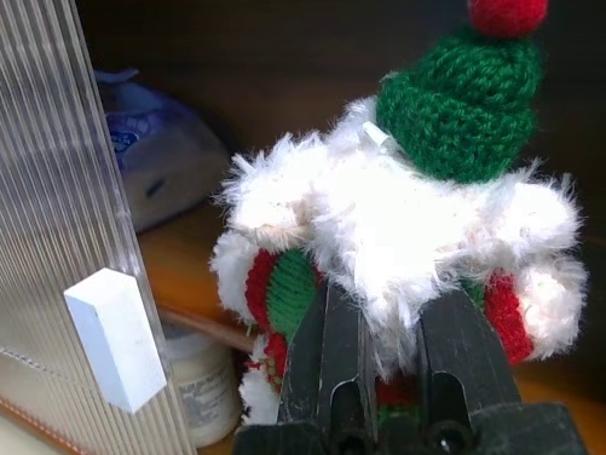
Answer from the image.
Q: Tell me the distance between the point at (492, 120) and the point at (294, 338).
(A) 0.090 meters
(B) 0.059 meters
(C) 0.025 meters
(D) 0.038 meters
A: (B) 0.059 meters
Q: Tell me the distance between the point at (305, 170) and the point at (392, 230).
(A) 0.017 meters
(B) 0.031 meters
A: (B) 0.031 meters
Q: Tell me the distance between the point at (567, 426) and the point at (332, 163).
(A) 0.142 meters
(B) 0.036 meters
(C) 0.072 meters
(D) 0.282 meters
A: (C) 0.072 meters
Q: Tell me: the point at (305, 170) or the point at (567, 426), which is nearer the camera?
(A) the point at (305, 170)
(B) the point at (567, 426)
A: (B) the point at (567, 426)
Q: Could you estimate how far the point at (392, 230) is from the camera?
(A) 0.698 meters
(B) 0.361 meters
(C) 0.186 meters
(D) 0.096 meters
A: (D) 0.096 meters
